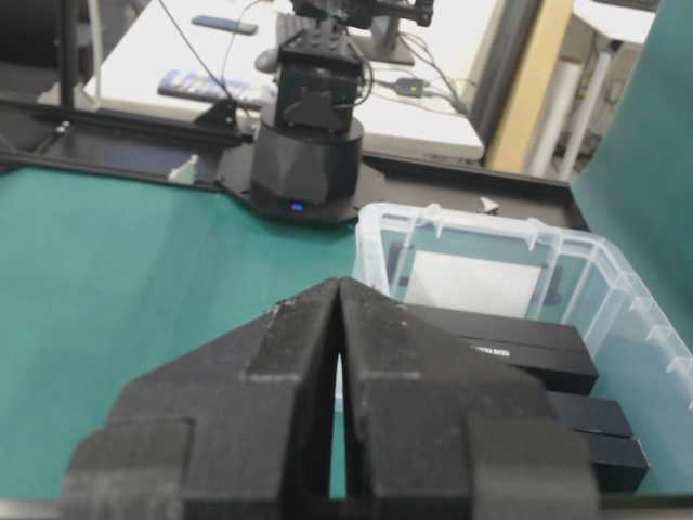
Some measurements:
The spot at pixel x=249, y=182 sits 0.766 m from the camera.
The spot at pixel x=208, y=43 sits 1.278 m from the camera.
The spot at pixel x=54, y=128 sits 0.847 m from the camera.
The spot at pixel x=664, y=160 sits 0.702 m from the camera.
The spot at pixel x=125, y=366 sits 0.548 m from the camera.
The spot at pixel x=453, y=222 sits 0.489 m from the camera.
